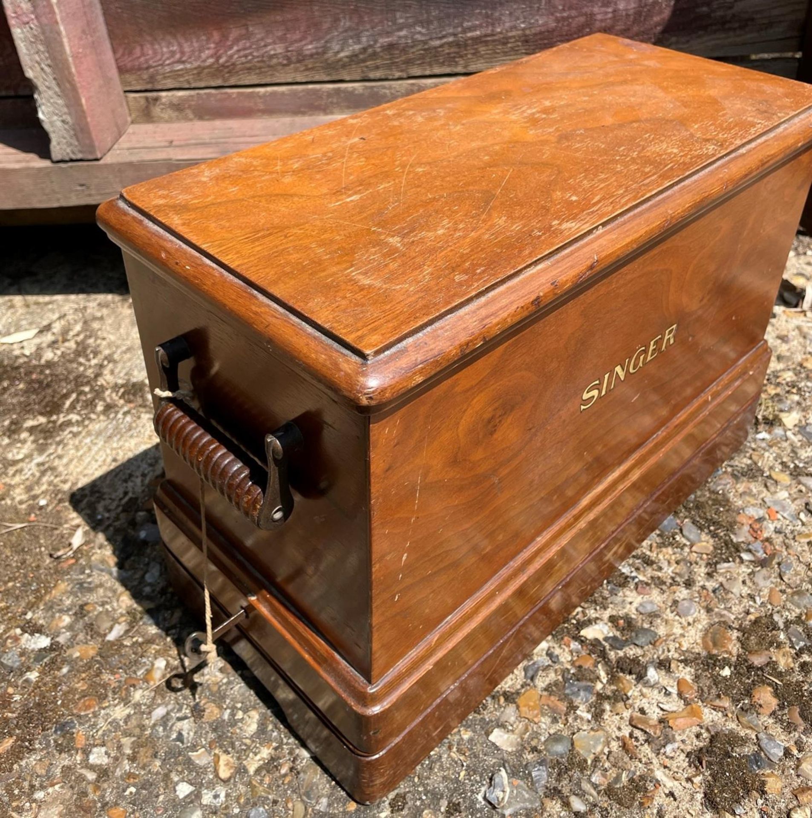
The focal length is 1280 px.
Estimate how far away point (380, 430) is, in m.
0.708
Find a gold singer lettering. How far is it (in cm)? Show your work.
Position in the image: (627, 367)
Edge pixels: (580, 404), (676, 327)
Span in pixels = sqrt((676 - 580)**2 + (404 - 327)**2) = 123 px
Physical span ~ 8.7 cm
Distance from the camera = focal length * physical span / span in pixels = 1280 * 8.7 / 123 = 90.5 cm
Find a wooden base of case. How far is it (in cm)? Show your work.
Position in the image: (480, 627)
Edge pixels: (274, 696), (755, 407)
Span in pixels = sqrt((755 - 274)**2 + (696 - 407)**2) = 561 px
Physical span ~ 39.8 cm
Distance from the camera = focal length * physical span / span in pixels = 1280 * 39.8 / 561 = 90.8 cm
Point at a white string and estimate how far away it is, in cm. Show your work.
Position in the image: (205, 568)
Edge pixels: (202, 479), (208, 652)
Span in pixels = sqrt((208 - 202)**2 + (652 - 479)**2) = 173 px
Physical span ~ 11.9 cm
Distance from the camera = focal length * physical span / span in pixels = 1280 * 11.9 / 173 = 88.0 cm
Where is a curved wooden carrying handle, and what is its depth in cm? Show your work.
Position in the image: (220, 456)
Edge pixels: (156, 347), (287, 518)
Span in pixels = sqrt((287 - 156)**2 + (518 - 347)**2) = 215 px
Physical span ~ 13.0 cm
Distance from the camera = focal length * physical span / span in pixels = 1280 * 13.0 / 215 = 77.4 cm
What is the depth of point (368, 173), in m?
0.842
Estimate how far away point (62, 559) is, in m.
1.057
